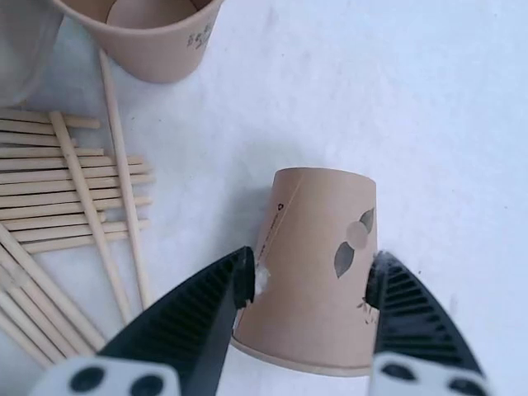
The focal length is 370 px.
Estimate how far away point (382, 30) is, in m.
0.236
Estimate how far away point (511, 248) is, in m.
0.259
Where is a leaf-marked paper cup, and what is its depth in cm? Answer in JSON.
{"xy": [310, 322], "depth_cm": 14.3}
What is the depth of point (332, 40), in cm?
22.9
